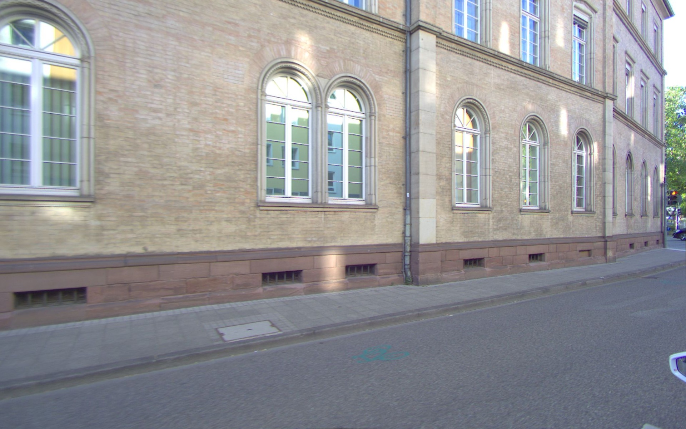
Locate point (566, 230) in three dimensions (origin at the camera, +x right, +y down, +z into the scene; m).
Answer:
(7.51, 0.42, 11.95)

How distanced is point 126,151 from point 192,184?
1.09 metres

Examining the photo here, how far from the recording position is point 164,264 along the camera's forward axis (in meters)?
5.84

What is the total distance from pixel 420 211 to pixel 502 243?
10.6ft

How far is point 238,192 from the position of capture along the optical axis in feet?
21.5

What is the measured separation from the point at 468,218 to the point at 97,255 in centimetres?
814

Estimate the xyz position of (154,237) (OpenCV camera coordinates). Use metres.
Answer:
(-3.18, 0.32, 5.86)

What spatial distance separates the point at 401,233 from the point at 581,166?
871 centimetres

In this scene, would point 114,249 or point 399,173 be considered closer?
point 114,249

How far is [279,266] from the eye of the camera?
713cm

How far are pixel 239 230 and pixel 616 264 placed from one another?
474 inches

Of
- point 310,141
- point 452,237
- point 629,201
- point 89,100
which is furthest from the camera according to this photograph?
point 629,201

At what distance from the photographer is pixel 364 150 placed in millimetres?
8206

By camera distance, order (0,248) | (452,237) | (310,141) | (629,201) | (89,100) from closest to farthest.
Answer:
(0,248) → (89,100) → (310,141) → (452,237) → (629,201)

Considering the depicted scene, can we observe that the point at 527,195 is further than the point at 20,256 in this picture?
Yes

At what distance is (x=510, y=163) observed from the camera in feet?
33.7

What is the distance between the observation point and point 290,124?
23.0ft

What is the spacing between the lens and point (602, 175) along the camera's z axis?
1308cm

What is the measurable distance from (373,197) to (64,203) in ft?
18.4

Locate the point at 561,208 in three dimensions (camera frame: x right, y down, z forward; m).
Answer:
(7.22, -0.28, 11.76)

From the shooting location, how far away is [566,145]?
1190 centimetres

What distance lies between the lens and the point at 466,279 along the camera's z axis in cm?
849
